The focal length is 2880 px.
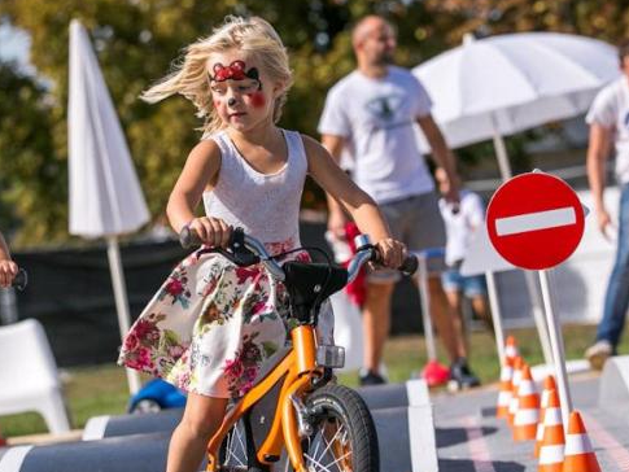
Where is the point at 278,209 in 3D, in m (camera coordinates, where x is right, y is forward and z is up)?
(-0.12, 9.53, 0.09)

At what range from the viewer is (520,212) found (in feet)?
33.8

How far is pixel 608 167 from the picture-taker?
145 ft

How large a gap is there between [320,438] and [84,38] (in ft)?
39.5

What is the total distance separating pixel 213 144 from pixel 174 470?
1.08 metres

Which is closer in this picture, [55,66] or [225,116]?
[225,116]

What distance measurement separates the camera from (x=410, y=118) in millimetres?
17762

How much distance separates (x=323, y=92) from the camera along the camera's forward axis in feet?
151

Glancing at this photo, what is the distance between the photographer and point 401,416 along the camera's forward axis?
11.6 metres

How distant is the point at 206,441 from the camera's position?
9.35 m

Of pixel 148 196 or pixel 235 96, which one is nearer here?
pixel 235 96

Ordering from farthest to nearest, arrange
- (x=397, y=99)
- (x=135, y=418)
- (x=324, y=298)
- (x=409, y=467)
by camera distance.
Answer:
(x=397, y=99)
(x=135, y=418)
(x=409, y=467)
(x=324, y=298)

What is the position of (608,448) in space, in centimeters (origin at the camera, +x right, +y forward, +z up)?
(135, 1327, -97)

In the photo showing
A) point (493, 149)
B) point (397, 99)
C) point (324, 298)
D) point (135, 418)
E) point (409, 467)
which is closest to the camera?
point (324, 298)

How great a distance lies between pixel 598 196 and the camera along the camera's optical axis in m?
18.5

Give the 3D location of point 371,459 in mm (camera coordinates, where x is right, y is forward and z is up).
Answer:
(159, 8065, -625)

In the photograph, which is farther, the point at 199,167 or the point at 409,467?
the point at 409,467

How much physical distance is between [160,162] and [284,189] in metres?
38.0

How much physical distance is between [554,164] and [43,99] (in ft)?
49.0

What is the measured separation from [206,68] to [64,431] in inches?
445

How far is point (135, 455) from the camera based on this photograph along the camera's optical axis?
11.1m

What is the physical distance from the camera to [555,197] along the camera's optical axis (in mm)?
10279

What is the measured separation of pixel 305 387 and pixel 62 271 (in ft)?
92.9
